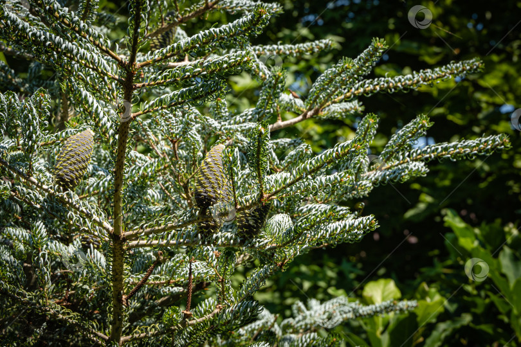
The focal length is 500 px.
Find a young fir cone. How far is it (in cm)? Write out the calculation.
Position in the image: (211, 187)
Endpoints: (208, 234), (215, 146)
Size in pixels = sqrt((215 - 208)^2 + (234 - 146)^2) = 88 px
Physical size: about 6.1 cm
Distance from the camera = focal length * physical size / size in pixels = 500 * 6.1 / 88 = 34.7 cm
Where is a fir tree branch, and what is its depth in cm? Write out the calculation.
Position in the image: (175, 327)
Endpoints: (121, 341), (221, 309)
Size in pixels = sqrt((221 - 121)^2 + (341 - 309)^2) = 105 px
Physical size: about 8.0 cm
Distance from the camera = focal length * physical size / size in pixels = 500 * 8.0 / 105 = 38.1 cm
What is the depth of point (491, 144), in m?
0.435
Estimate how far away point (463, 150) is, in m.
0.437
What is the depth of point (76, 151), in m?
0.380
